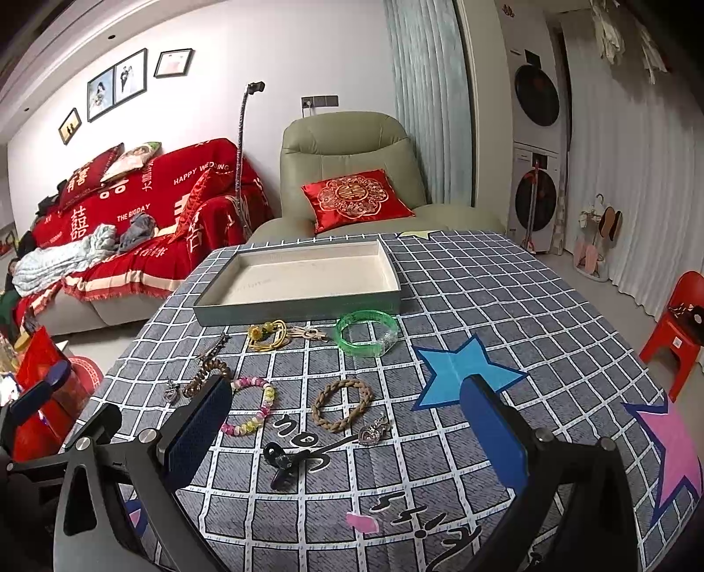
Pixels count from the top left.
1. Please report how much more distance separates the camera from the silver charm at pixel (x=374, y=431) than from the black clip at pixel (x=282, y=467). I need it in inches. Use a full sentence.
The extra depth of the silver charm at pixel (x=374, y=431) over the black clip at pixel (x=282, y=467) is 1.4 inches.
2. Is the spot at pixel (x=386, y=160) farther from the camera than the empty grey tray at pixel (x=304, y=304), or is it the other way around? Use a full sentence.
Measured from the camera, the farther of the spot at pixel (x=386, y=160) and the empty grey tray at pixel (x=304, y=304) is the spot at pixel (x=386, y=160).
3. Find the distance between the black clip at pixel (x=282, y=467) and the silver charm at pixel (x=374, y=431). I need it in inches. Use a full sentence.
The silver charm at pixel (x=374, y=431) lies at a distance from the black clip at pixel (x=282, y=467) of about 3.2 inches.
4. Guess how far the spot at pixel (x=408, y=283) is from the lens. I need it in inches. Use a full sentence.
The spot at pixel (x=408, y=283) has a depth from the camera of 16.7 inches.
